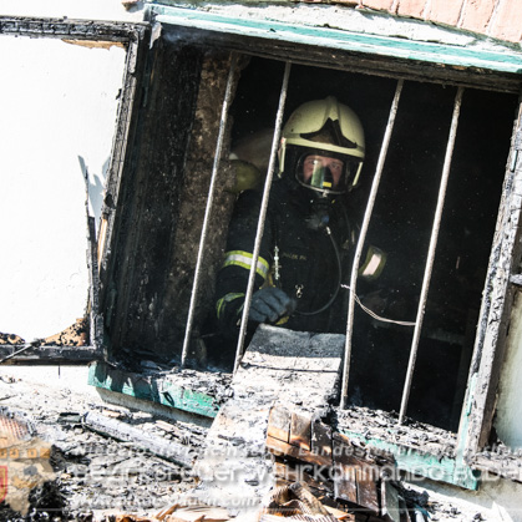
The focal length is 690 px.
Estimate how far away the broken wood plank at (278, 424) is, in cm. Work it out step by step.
Edges: (281, 406), (277, 439)
Physical size: about 11.9 cm
Apparent size = sqrt((281 - 277)^2 + (439 - 406)^2) = 33 px
Depth = focal length * physical size / apparent size = 690 * 11.9 / 33 = 248.8 cm
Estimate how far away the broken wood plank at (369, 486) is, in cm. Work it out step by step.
Edges: (367, 465), (368, 509)
Physical size: about 15.6 cm
Apparent size = sqrt((368 - 367)^2 + (509 - 465)^2) = 44 px
Depth = focal length * physical size / apparent size = 690 * 15.6 / 44 = 244.6 cm
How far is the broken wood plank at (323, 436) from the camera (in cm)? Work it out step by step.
Edges: (322, 422), (322, 455)
Physical size: about 12.2 cm
Apparent size = 455 - 422 = 33 px
Depth = focal length * physical size / apparent size = 690 * 12.2 / 33 = 255.1 cm
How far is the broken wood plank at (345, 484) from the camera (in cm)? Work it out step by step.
Edges: (345, 465), (345, 501)
Physical size: about 12.4 cm
Apparent size = 501 - 465 = 36 px
Depth = focal length * physical size / apparent size = 690 * 12.4 / 36 = 237.7 cm
